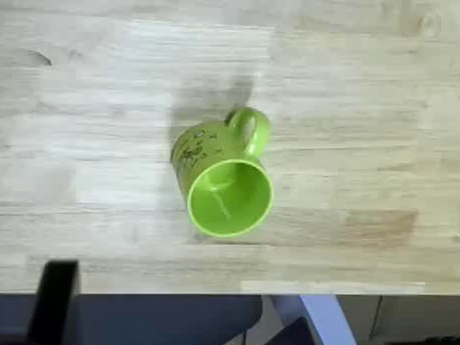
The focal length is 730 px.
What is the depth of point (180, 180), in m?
0.733
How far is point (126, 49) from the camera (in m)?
0.715
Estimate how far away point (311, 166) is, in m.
0.807
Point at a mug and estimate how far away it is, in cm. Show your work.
Location: (238, 202)
Opposite edges: (213, 122), (249, 230)
Size in pixels = √((249 - 213)² + (230 - 122)²) = 114 px
Real size ≈ 11.6 cm
Depth = focal length × real size / size in pixels = 730 × 11.6 / 114 = 74.3 cm
